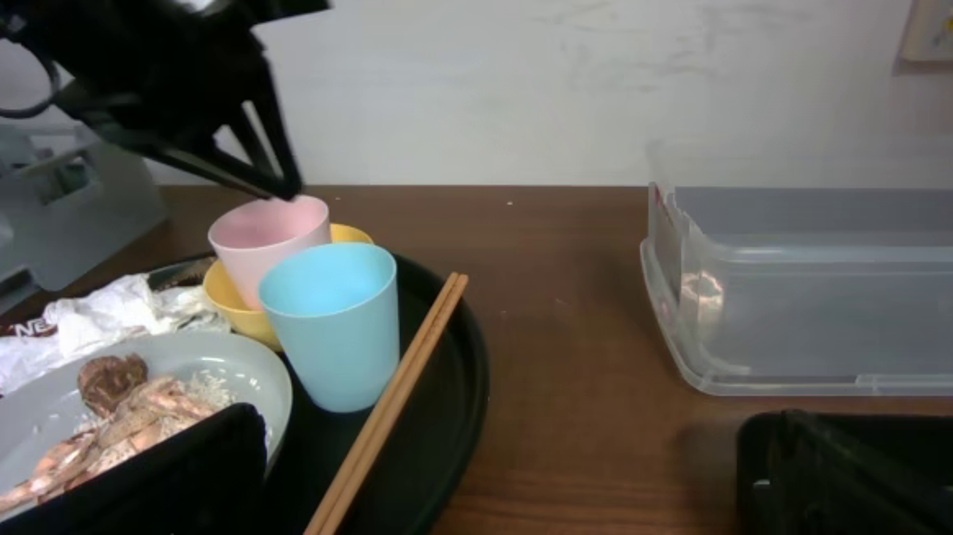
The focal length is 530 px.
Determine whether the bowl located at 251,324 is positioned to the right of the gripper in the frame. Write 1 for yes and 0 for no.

0

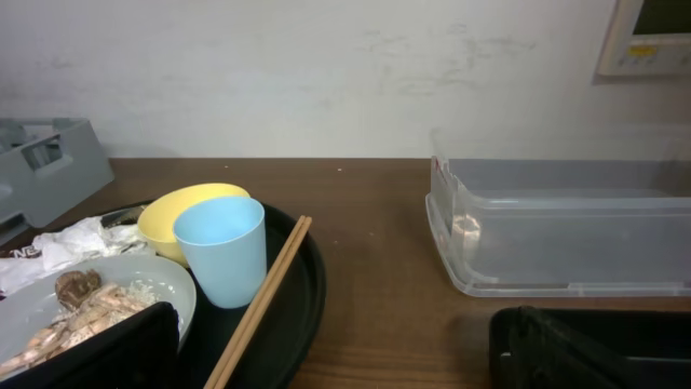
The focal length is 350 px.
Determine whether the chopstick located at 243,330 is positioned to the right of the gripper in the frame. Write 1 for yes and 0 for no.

0

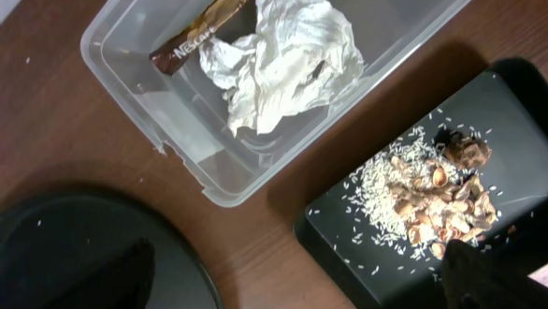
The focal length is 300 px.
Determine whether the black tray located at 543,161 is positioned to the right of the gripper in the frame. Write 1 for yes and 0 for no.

1

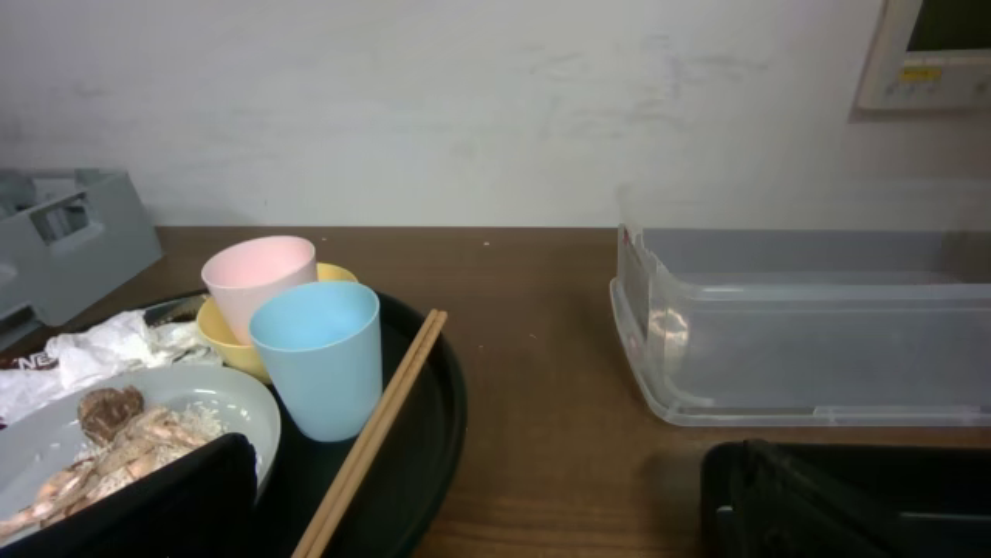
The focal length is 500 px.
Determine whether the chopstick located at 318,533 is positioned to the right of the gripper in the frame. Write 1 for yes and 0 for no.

0

